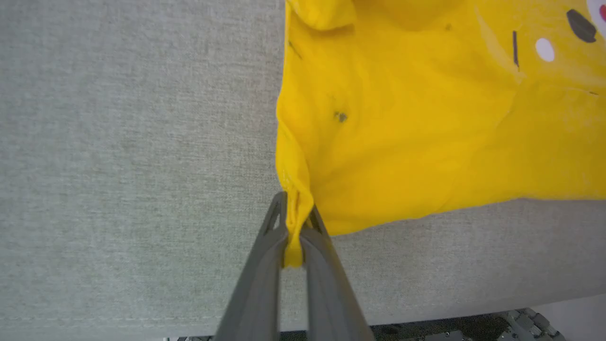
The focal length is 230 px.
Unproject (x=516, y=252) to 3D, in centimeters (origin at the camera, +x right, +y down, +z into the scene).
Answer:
(14.1, 5.8, 14.7)

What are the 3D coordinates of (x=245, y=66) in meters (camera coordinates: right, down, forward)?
(-0.027, -0.047, 0.114)

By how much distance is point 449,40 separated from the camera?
4.59 inches

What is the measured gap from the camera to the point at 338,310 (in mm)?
55

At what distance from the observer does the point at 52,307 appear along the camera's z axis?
103mm

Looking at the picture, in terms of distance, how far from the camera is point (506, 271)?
14.6cm

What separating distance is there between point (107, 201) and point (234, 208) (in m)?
0.06

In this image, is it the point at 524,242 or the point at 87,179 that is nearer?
the point at 87,179

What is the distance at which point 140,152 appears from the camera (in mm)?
106

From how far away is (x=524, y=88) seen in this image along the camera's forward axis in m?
0.13

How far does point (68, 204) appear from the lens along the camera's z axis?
10.2cm

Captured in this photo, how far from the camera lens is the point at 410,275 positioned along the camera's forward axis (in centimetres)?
13.4

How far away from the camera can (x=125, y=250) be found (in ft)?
0.35

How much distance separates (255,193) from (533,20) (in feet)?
0.64

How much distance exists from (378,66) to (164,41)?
0.10 metres

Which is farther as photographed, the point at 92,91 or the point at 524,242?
the point at 524,242

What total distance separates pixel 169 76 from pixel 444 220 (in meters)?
0.17

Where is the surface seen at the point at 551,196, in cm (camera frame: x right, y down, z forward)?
(16.0, 2.1, 14.2)

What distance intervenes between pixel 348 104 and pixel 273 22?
57 mm

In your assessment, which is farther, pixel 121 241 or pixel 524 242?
pixel 524 242

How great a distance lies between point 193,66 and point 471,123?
143mm
